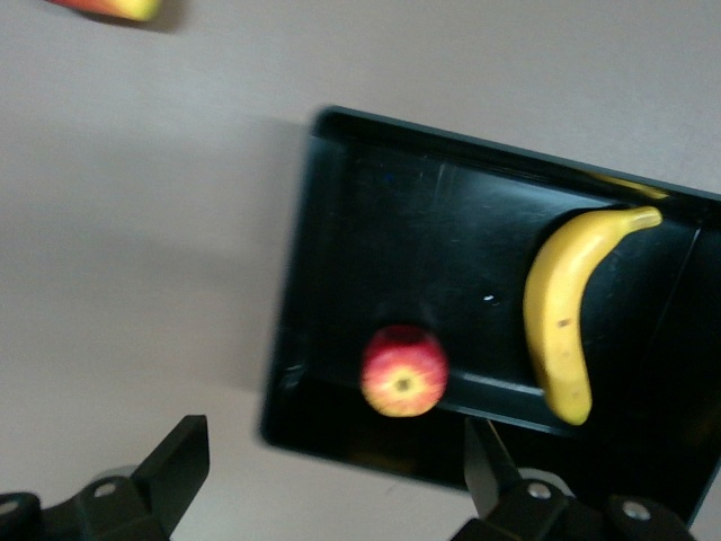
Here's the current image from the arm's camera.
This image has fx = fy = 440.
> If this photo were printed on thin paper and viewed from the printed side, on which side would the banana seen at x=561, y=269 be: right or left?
Right
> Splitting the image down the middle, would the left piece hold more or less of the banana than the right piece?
Less
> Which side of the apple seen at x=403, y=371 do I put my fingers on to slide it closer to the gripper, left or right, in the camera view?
Right
